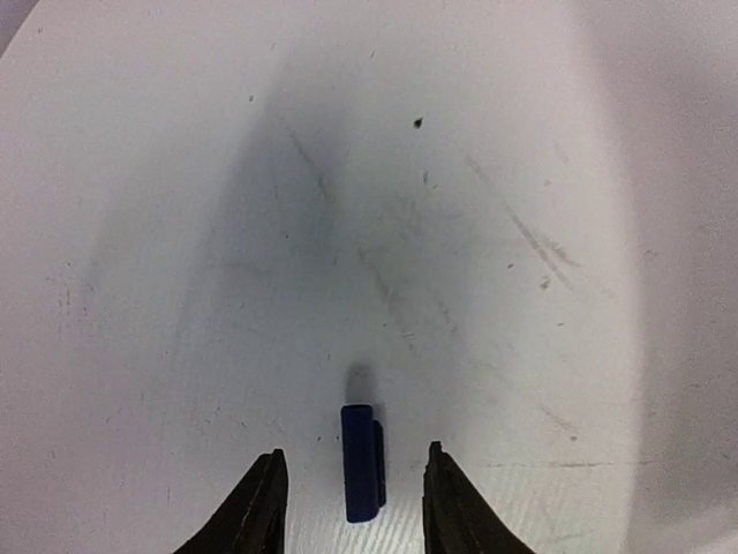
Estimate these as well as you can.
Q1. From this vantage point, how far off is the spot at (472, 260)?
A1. 14.8 centimeters

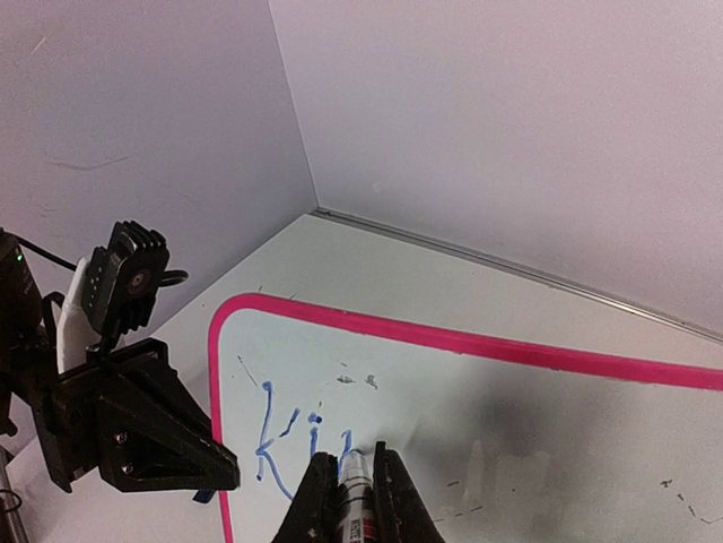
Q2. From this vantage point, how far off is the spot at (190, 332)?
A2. 55.0 centimeters

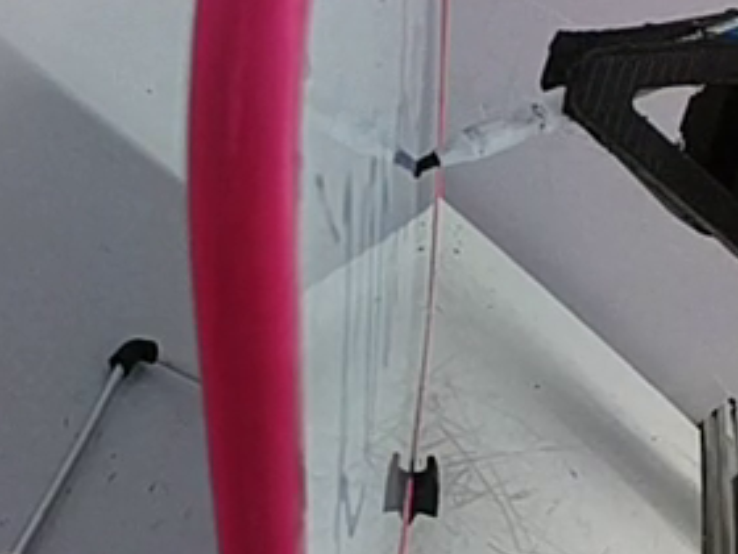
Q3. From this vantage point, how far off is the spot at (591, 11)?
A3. 72.6 centimeters

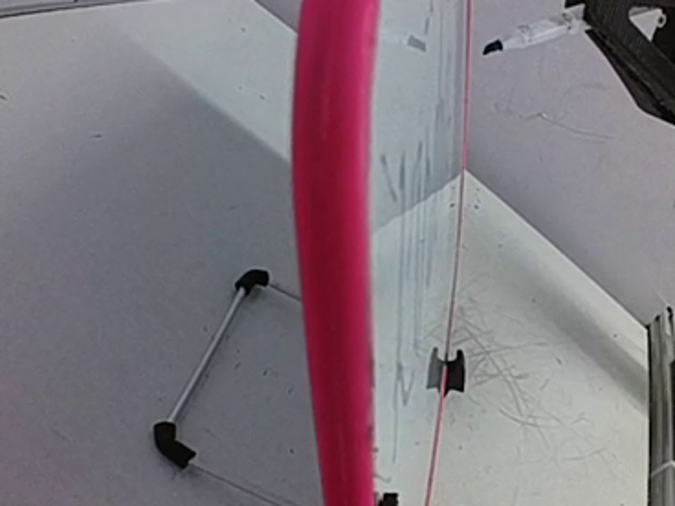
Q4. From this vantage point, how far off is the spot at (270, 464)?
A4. 32.6 centimeters

